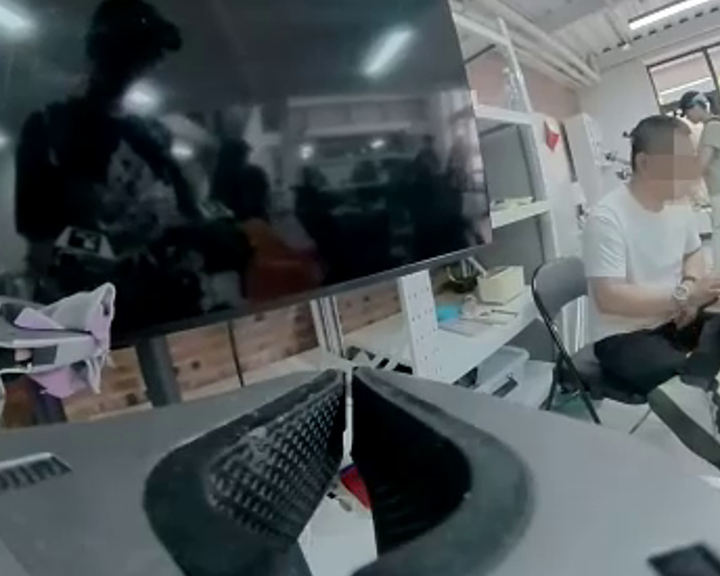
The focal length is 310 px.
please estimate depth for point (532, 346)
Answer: 1.70 m from the camera.
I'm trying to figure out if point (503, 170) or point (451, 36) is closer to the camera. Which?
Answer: Point (451, 36) is closer.
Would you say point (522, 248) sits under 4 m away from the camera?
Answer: Yes.
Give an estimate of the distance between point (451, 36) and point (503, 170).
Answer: Somewhere around 1.37 m.
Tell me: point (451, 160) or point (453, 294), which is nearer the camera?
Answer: That would be point (451, 160).
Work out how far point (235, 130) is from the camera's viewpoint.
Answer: Roughly 0.33 m from the viewpoint.
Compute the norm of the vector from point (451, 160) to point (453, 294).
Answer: They're about 1.45 m apart.
